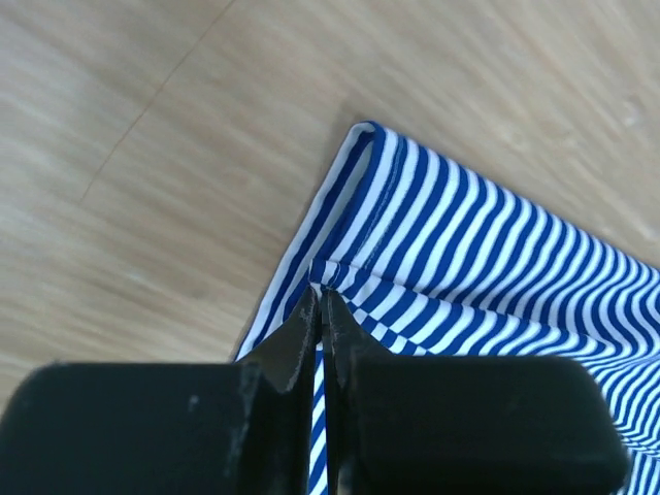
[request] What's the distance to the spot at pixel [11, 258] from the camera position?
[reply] roughly 5.1 in
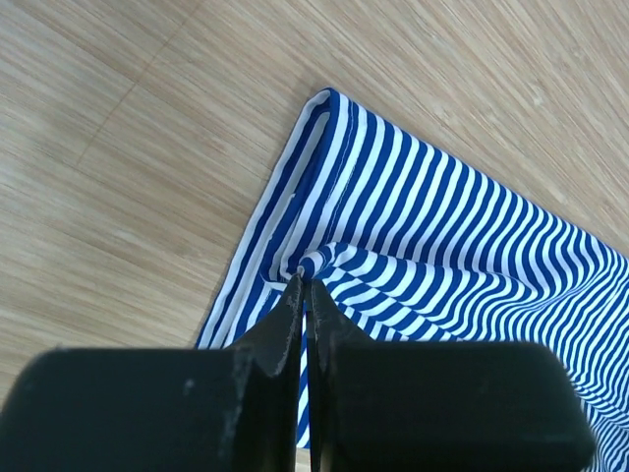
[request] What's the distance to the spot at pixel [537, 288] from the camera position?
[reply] roughly 9.1 in
